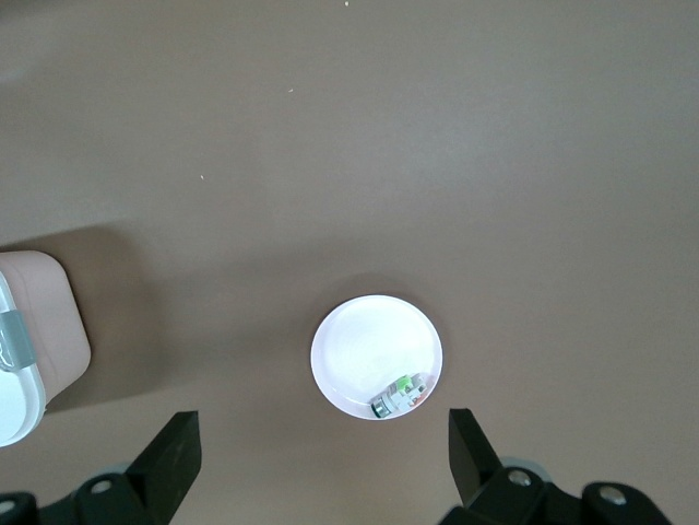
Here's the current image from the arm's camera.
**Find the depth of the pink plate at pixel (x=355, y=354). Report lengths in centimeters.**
60.5 centimeters

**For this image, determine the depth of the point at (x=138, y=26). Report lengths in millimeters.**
547 millimeters

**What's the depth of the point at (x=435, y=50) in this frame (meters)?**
0.542 meters

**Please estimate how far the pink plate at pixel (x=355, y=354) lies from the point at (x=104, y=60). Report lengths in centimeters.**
52.3 centimeters

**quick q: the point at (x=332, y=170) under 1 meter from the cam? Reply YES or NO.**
YES

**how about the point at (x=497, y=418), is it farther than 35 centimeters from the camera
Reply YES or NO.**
YES

